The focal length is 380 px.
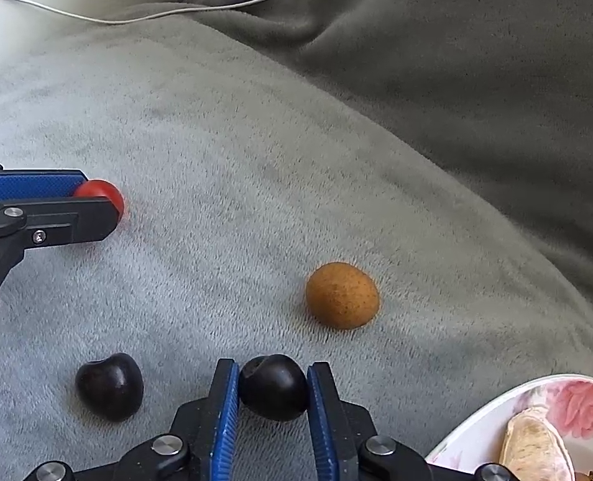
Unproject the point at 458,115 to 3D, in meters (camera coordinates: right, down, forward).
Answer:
(0.101, -0.079, 0.214)

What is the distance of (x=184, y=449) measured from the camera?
0.235 ft

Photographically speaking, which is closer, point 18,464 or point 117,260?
point 18,464

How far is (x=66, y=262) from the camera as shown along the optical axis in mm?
149

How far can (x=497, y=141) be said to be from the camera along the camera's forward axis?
0.204 meters

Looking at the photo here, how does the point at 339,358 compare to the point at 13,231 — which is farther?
the point at 339,358

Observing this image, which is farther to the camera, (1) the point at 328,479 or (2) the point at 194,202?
(2) the point at 194,202

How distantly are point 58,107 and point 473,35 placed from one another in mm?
256

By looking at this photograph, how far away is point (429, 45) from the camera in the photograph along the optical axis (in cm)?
19.9

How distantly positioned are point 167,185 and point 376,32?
164mm

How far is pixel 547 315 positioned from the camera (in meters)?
0.160

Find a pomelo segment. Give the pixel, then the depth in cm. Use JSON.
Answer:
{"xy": [536, 458], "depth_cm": 9.6}

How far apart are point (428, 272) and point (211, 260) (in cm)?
9.6

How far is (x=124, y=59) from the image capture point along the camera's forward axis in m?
0.238

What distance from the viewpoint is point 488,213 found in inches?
7.56

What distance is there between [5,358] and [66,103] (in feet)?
0.557

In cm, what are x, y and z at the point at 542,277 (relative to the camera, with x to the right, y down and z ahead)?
(13.2, 1.7, 17.4)

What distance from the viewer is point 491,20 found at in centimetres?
16.3

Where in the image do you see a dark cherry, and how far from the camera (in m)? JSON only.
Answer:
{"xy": [273, 387], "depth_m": 0.111}

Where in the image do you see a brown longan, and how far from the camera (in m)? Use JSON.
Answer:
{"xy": [342, 295], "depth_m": 0.134}
